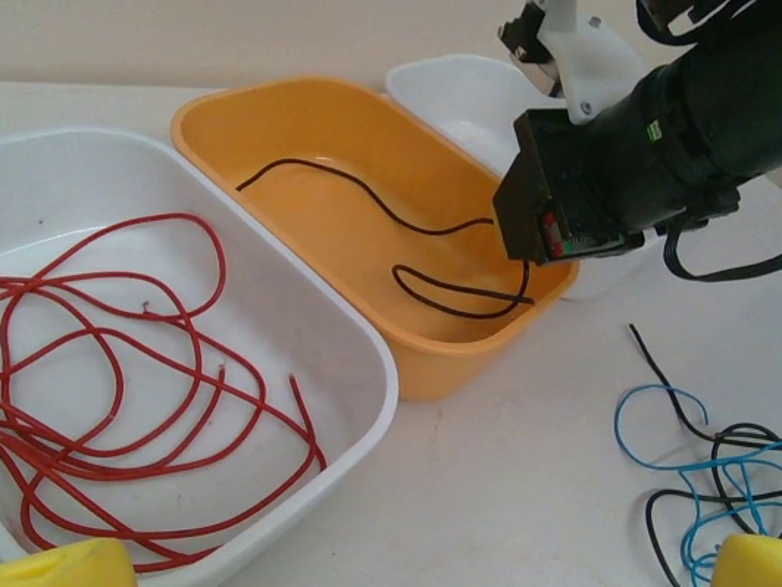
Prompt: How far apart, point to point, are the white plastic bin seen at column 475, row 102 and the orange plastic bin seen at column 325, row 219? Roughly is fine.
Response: 22 cm

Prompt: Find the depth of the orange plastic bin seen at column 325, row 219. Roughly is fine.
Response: 41 cm

